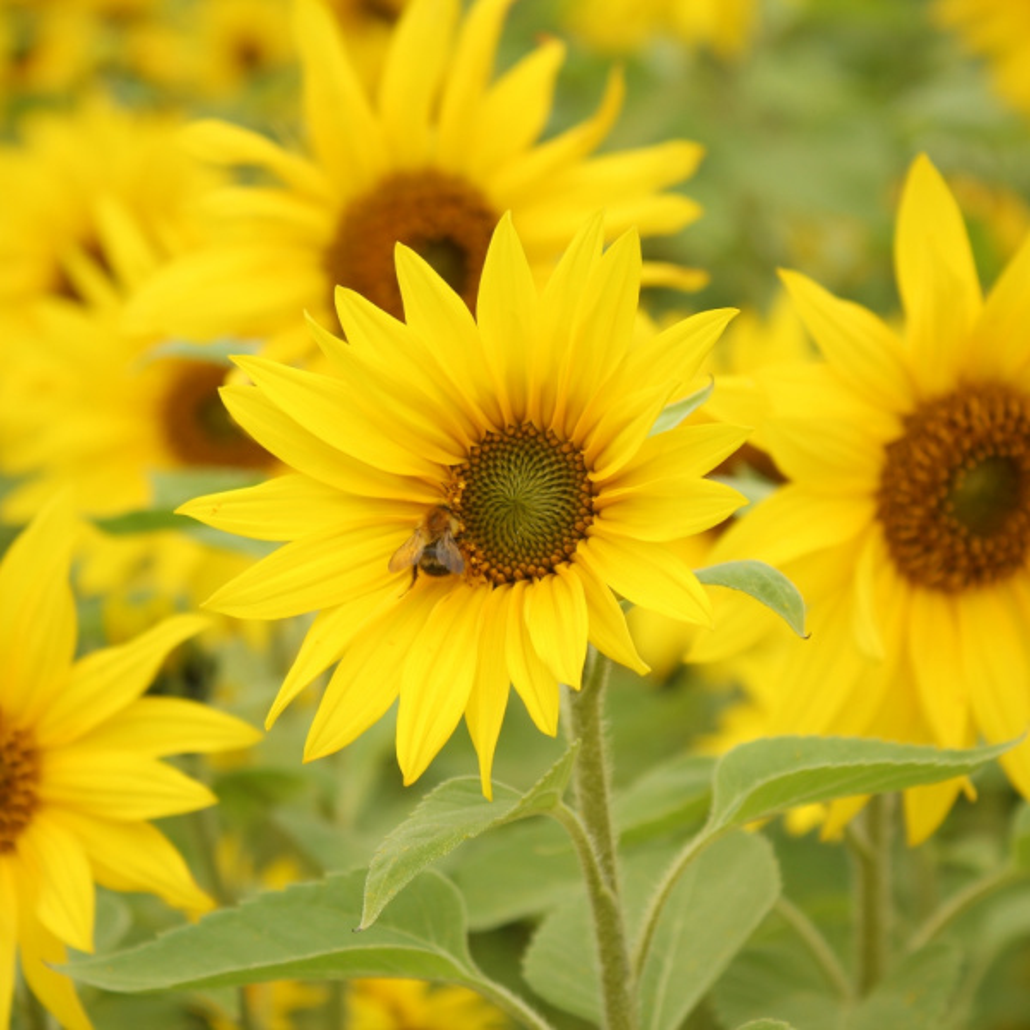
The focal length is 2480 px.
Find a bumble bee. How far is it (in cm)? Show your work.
Position in the image: (431, 546)
Endpoints: (409, 587), (455, 519)
Apparent size = √((455 − 409)² + (587 − 519)²) = 82 px
True size ≈ 1.9 cm
Depth = focal length × true size ÷ apparent size = 2480 × 1.9 ÷ 82 = 57.5 cm
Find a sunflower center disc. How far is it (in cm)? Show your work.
Position in the image: (418, 227)
Endpoints: (323, 261), (493, 213)
Apparent size = √((493 − 323)² + (261 − 213)²) = 177 px
True size ≈ 5.7 cm
Depth = focal length × true size ÷ apparent size = 2480 × 5.7 ÷ 177 = 79.9 cm
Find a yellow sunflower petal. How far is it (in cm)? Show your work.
Position in the image: (292, 508)
Endpoints: (179, 510), (423, 508)
Apparent size = √((423 − 179)² + (510 − 508)²) = 244 px
True size ≈ 5.6 cm
Depth = focal length × true size ÷ apparent size = 2480 × 5.6 ÷ 244 = 56.9 cm
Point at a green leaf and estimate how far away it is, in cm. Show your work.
Position in the image: (299, 941)
Endpoints: (62, 969), (464, 924)
Apparent size = √((464 − 62)² + (969 − 924)²) = 405 px
True size ≈ 9.5 cm
Depth = focal length × true size ÷ apparent size = 2480 × 9.5 ÷ 405 = 58.2 cm
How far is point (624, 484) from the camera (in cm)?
56.7
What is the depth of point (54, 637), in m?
0.653
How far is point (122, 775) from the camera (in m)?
0.637
